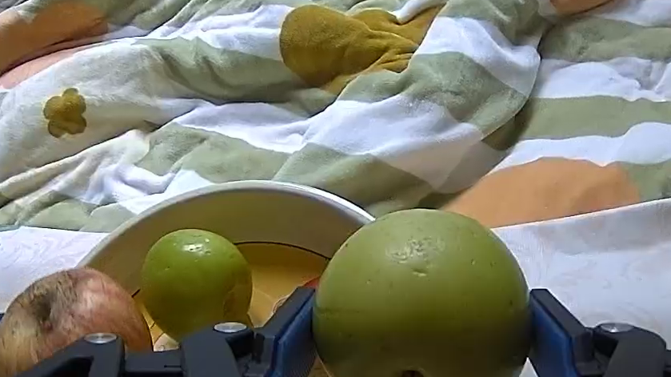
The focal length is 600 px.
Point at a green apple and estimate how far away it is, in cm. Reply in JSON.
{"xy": [421, 314], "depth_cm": 11.1}
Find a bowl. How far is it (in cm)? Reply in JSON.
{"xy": [261, 217], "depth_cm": 28.1}
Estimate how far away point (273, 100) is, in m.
0.648
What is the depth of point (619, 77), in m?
0.615
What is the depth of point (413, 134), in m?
0.497
